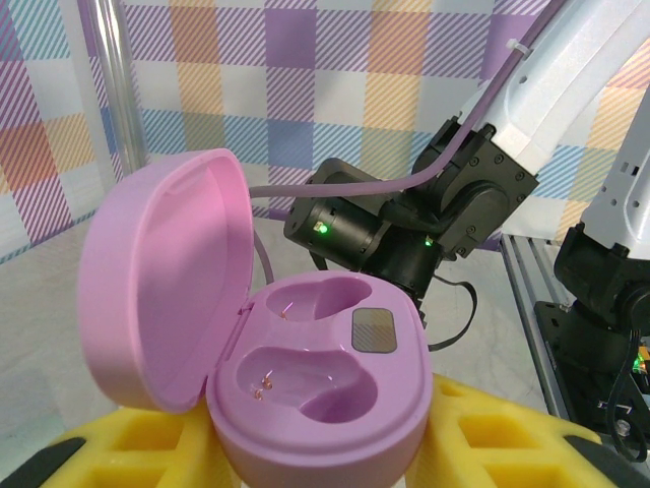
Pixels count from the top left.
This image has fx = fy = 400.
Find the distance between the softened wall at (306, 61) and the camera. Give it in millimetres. 668
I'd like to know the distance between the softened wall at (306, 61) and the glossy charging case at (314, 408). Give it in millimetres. 689
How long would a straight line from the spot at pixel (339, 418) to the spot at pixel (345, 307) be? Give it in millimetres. 34
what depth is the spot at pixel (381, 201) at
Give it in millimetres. 285
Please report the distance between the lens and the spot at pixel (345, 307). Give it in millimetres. 100
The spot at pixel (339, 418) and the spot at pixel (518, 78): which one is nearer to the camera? spot at pixel (339, 418)
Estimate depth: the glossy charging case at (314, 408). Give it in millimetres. 68
